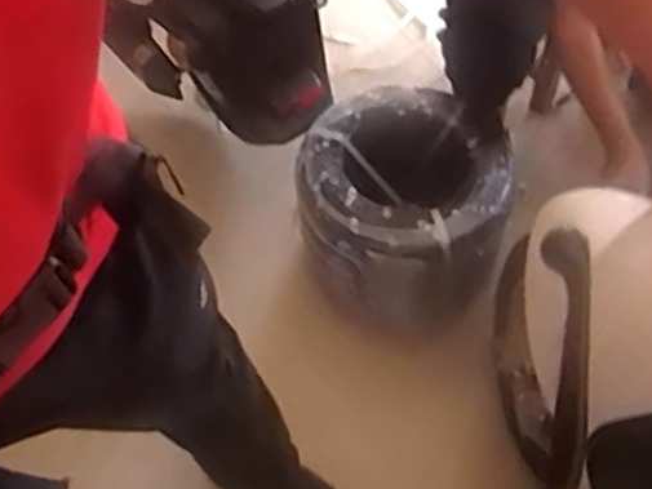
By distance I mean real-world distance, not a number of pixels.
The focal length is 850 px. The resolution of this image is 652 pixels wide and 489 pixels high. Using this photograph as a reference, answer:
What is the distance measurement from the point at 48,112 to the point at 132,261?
0.315 meters

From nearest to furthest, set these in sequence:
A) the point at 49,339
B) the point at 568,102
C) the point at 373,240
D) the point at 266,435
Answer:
1. the point at 49,339
2. the point at 266,435
3. the point at 373,240
4. the point at 568,102

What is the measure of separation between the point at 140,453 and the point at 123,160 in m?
0.682

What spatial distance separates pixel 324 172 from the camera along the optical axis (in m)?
1.272

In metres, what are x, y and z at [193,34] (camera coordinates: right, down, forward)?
(-0.194, -0.307, 1.240)

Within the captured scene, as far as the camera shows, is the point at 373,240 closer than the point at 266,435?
No

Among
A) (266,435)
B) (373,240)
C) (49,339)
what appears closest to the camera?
(49,339)

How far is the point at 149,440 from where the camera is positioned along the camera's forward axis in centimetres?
107.1

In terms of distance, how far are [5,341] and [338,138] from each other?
94.8 cm

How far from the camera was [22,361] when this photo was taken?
1.371ft

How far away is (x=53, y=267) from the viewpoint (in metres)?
0.403

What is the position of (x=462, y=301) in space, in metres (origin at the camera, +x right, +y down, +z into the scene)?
(0.215, 0.089, 1.336)

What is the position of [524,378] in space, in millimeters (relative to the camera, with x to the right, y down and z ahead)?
(260, 176, 1113)

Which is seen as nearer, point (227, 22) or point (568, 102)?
point (227, 22)

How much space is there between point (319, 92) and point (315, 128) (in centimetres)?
6.1

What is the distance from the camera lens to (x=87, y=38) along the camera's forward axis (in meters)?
0.311

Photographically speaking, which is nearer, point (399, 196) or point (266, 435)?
point (266, 435)

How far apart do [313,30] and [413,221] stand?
13.04 inches

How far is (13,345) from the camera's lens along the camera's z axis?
0.401 metres

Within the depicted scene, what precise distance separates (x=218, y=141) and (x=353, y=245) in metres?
0.493

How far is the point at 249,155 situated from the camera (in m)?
1.631

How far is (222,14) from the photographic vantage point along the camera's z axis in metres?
1.241

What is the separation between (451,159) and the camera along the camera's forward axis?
51.54 inches
